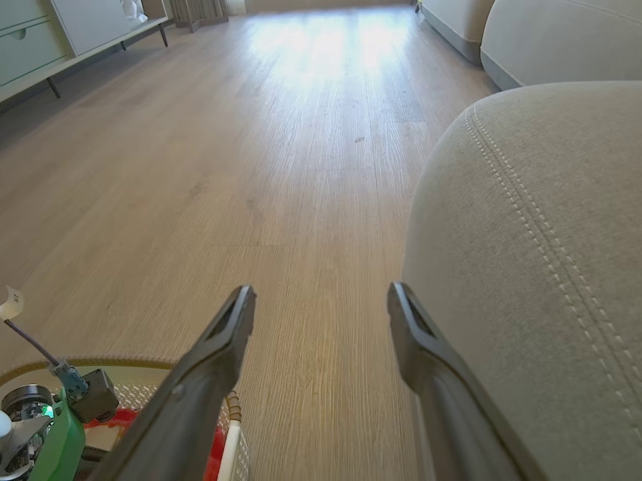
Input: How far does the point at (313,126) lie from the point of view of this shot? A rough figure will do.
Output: Maybe 1084 mm.
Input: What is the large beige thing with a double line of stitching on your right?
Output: It is a piece of upholstered furniture, like a sofa.
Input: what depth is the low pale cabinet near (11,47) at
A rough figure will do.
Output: That's 1130 mm.
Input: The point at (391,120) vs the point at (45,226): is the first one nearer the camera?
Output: No
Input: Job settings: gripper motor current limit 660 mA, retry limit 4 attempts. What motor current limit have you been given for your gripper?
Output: 660 mA
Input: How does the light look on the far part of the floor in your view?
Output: Bright, with a glossy glare
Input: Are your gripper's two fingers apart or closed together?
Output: Apart
